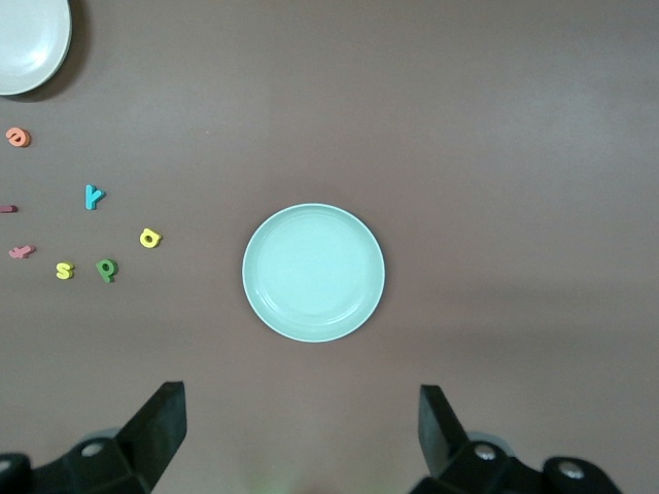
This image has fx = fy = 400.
Where along the depth axis is the point at (303,408), counting from the camera? A rough figure will do.
It's roughly 0.62 m from the lens.
If you measured straight from the point at (361,474) to the point at (516,41) with a ruler, what would you get? A rough figure will do.
They're about 0.67 m apart.
Estimate how far from the lens the point at (516,41) is. A rough figure will do.
About 0.52 m.
how far away is the point at (361,474) from the camera in this shot
A rough figure will do.
0.63 m, roughly.
Give me the depth of the point at (536,63). A rough figure will do.
It's about 0.52 m away.
